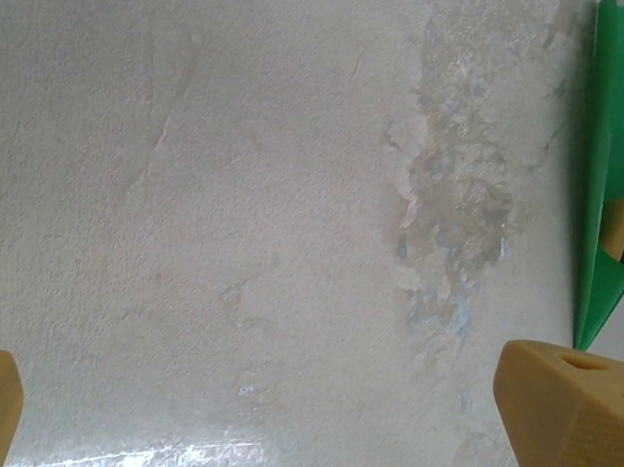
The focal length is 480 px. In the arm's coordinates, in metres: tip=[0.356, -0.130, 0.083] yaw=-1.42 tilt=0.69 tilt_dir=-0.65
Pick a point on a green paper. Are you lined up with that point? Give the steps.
Green paper: at (618, 148)
Going straight down, the gripper lands at: (144, 300)
Gap right in the picture ≈ 0.261 m
Gap up in the picture ≈ 0.059 m
Picture right, in the arm's axes = (cos(yaw), sin(yaw)) = (cos(-1.42), sin(-1.42)) = (0.150, -0.989)
Picture up, in the arm's axes = (-sin(yaw), cos(yaw)) = (0.989, 0.150)
Move = gap right × picture right + gap up × picture up = 0.261 × (0.150, -0.989) + 0.059 × (0.989, 0.150) = (0.098, -0.249) m
Goal = tip + move = (0.356, -0.130) + (0.098, -0.249) = (0.454, -0.379) m
Distance to move = √(0.098² + (-0.249)²) = 0.268 m
Lined up (within 0.02 m)? 0.268 ≥ 0.02, so no
